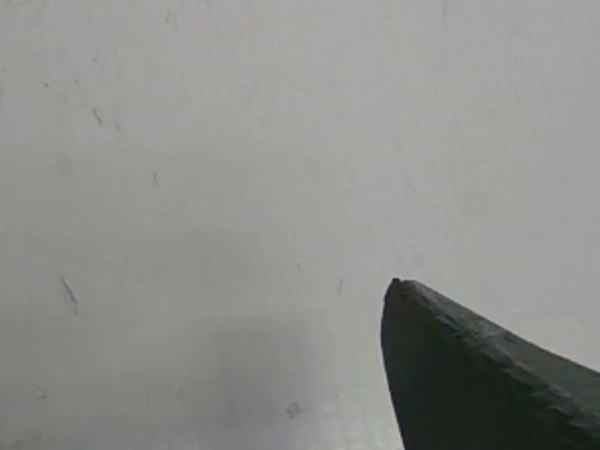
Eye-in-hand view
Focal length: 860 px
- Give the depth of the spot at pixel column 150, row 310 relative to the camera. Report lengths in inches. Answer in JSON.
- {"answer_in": 8.3}
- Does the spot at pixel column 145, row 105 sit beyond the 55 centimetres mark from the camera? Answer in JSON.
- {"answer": false}
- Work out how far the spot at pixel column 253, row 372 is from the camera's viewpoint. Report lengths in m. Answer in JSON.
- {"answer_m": 0.213}
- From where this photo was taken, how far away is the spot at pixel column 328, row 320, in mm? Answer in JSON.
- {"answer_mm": 220}
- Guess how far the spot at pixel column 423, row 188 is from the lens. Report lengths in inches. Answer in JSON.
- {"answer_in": 9.3}
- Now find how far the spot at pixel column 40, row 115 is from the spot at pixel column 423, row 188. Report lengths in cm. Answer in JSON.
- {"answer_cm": 10.3}
